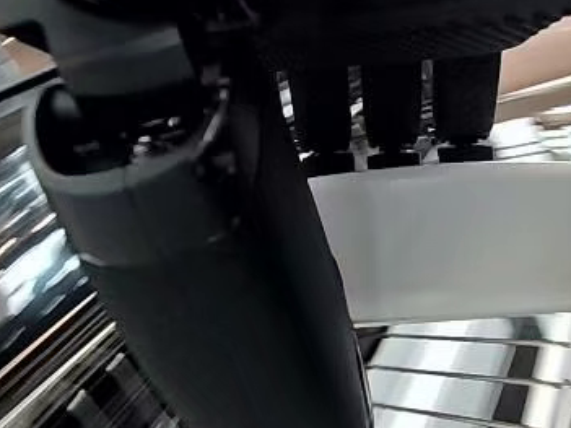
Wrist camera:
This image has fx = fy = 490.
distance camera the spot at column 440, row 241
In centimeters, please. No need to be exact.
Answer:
Somewhere near 12 centimeters.
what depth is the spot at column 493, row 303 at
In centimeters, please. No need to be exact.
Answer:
12 centimeters, roughly.
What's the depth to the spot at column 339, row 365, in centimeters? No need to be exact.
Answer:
Roughly 8 centimeters from the viewpoint.
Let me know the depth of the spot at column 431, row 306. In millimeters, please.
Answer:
It's about 126 millimeters away.
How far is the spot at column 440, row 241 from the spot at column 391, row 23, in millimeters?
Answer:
It's about 69 millimeters.
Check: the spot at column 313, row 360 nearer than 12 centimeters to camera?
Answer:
Yes
